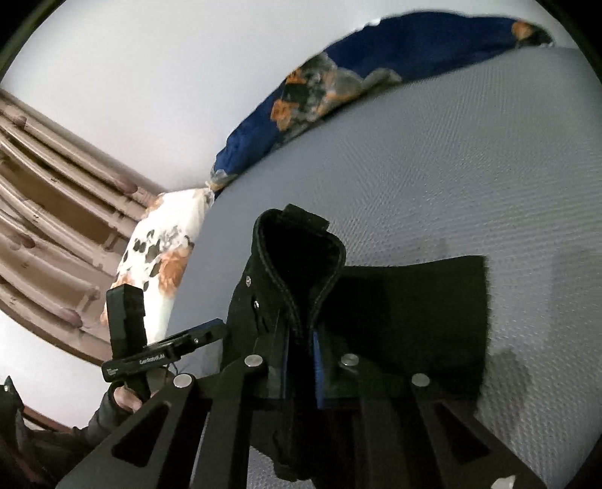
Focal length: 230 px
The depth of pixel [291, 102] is 41.5 centimeters.
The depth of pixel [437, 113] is 22.6 centimeters.
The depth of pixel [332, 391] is 6.7 centimeters.
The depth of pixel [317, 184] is 34.6 centimeters.
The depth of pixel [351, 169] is 30.4 centimeters.
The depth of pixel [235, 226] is 51.3 centimeters.
